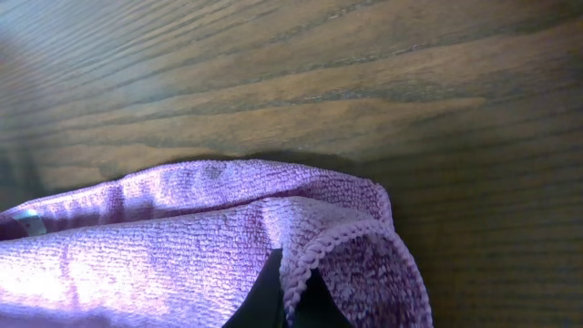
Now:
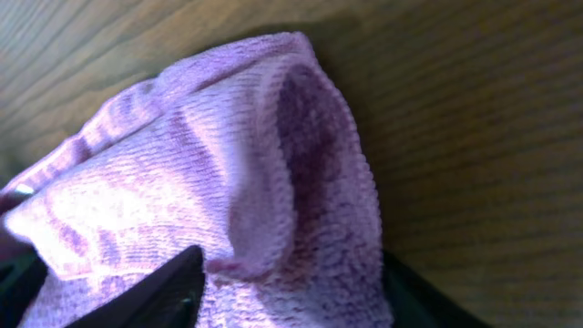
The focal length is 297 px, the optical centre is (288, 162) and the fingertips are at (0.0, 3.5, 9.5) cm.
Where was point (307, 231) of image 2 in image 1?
out of view
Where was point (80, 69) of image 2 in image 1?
[139, 121]
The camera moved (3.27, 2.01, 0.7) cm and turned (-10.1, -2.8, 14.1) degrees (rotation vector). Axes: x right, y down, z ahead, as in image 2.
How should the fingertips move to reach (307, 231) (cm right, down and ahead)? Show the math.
In image 1: out of view, so can't triangulate
Depth by eye ≈ 8.7 cm
Right of the camera = (x - centre x) · depth / focal length = (307 - 288) · 8.7 / 297 = 0.6 cm
Down from the camera = (y - centre y) · depth / focal length = (231 - 162) · 8.7 / 297 = 2.0 cm
Offset = (right, down, depth) - fingertips = (0.6, 2.0, 8.7) - (0.0, 3.5, 9.5) = (0.6, -1.5, -0.8) cm
If I closed now, would that point be between the fingertips? maybe
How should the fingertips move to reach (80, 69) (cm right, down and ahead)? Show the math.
In image 1: (139, 121)
Lens distortion: small
Corrected for the turn = (139, 121) rotated by (10.1, 2.8, -14.1) degrees = (141, 105)
Shift in x = 141 - 80 = 61 px
Pixels from centre = 141 - 288 = -147 px
Depth = (focal length · move right - pixels from centre · move ahead) / shift = (297 · 3.27 - (-147) · 0.7) / 61 = (971.19 - (-102.9)) / 61 = 1074.09 / 61 = 17.6 cm
Right of the camera ≈ -12.6 cm
Down from the camera ≈ -5.6 cm
Offset = (right, down, depth) - fingertips = (-12.6, -5.6, 17.6) - (0.0, 3.5, 9.5) = (-12.6, -9.1, 8.1) cm
If I closed now, would that point be between the fingertips? no
